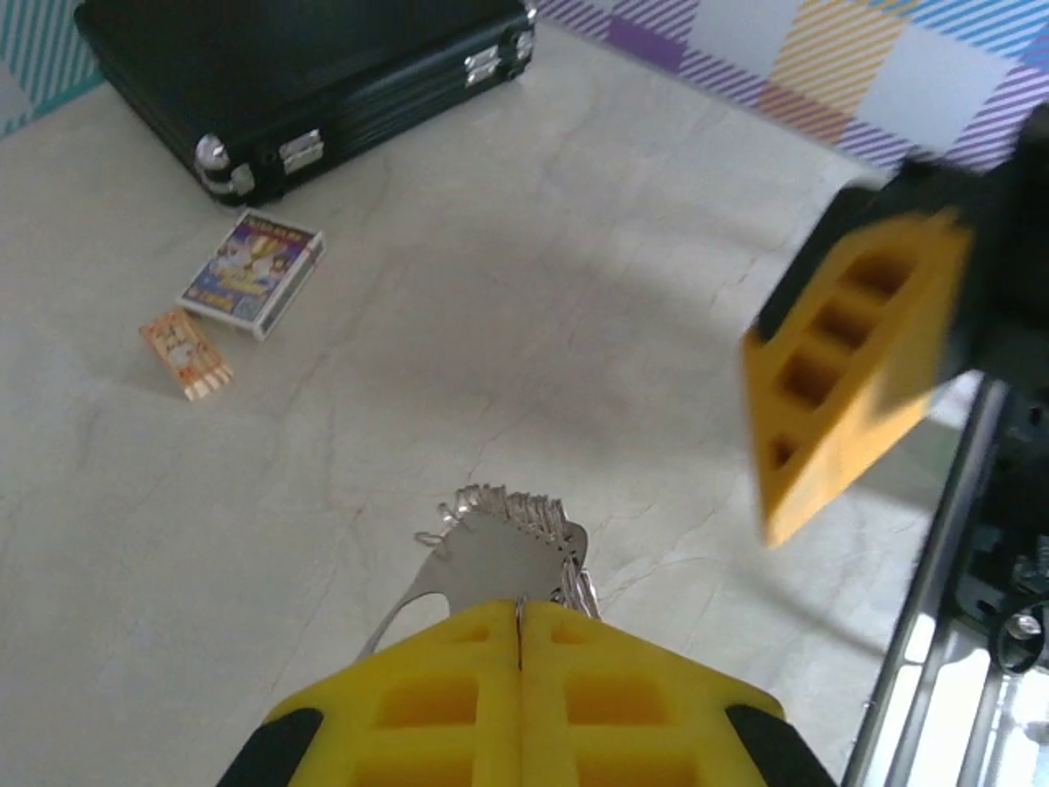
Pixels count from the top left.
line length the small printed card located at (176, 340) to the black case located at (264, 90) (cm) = 18.5
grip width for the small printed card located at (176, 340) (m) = 0.029
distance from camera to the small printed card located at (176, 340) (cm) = 39.7
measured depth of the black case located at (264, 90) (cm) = 44.1
